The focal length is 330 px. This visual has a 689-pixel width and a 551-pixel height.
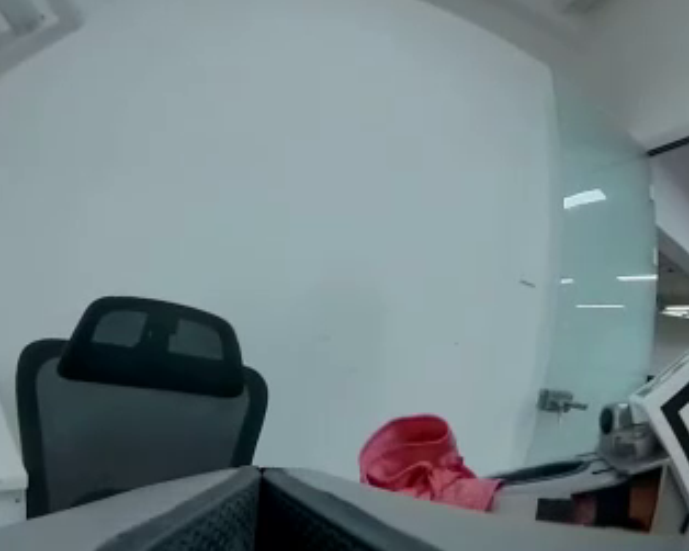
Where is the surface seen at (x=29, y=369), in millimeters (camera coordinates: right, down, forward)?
(-571, 169, 418)

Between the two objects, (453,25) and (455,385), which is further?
(453,25)

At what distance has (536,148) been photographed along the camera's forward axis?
1.399 meters

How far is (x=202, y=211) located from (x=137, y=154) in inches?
11.22

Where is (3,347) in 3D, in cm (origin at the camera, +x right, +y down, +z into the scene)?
(-101.8, 20.6, 65.1)

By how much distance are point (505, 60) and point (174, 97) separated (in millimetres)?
1454

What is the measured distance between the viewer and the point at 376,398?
103.7 centimetres

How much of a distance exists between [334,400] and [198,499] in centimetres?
97.4

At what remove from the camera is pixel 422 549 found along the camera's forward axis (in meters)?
0.059

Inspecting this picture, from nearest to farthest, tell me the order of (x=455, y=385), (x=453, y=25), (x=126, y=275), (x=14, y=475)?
1. (x=14, y=475)
2. (x=126, y=275)
3. (x=455, y=385)
4. (x=453, y=25)

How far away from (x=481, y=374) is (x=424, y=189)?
0.682m

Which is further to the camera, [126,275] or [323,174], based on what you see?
[323,174]

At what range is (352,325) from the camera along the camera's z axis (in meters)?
1.029

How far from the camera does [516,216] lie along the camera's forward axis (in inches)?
51.37

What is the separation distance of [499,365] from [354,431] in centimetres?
60.7

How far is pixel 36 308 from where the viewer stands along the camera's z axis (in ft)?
2.319

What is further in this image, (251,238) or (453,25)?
(453,25)

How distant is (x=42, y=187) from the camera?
744mm

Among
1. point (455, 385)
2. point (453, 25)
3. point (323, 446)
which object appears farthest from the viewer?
point (453, 25)

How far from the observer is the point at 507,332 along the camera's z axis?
1.241 meters

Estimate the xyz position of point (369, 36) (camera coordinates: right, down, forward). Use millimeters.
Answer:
(137, -924, 1180)

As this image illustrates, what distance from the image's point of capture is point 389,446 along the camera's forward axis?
0.621ft

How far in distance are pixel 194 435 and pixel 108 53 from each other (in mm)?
1253
